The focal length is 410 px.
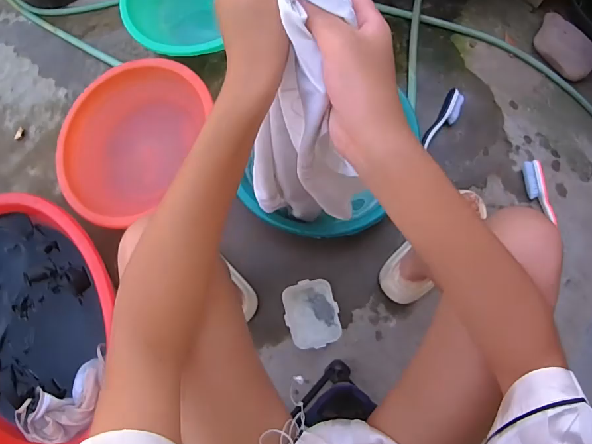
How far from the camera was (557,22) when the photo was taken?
2.723 feet

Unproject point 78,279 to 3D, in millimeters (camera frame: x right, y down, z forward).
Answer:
(-398, 108, 668)

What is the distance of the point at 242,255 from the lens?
0.793m

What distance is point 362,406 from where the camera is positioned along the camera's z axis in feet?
1.743

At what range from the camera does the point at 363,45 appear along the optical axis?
0.723 feet

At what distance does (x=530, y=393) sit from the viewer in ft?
0.787

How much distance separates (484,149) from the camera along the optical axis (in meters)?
0.832

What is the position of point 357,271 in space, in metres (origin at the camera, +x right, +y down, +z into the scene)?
(0.117, 0.094, 0.765)

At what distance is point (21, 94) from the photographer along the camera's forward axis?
3.099 ft

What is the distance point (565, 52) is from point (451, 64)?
32.2cm

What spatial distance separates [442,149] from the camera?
33.10 inches

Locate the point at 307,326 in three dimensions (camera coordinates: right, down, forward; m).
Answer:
(0.022, 0.199, 0.761)

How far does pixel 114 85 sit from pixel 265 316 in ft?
1.865

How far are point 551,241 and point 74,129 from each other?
0.857 m

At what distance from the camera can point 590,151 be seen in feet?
2.615

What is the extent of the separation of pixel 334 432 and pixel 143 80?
0.721 m

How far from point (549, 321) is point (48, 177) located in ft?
3.389
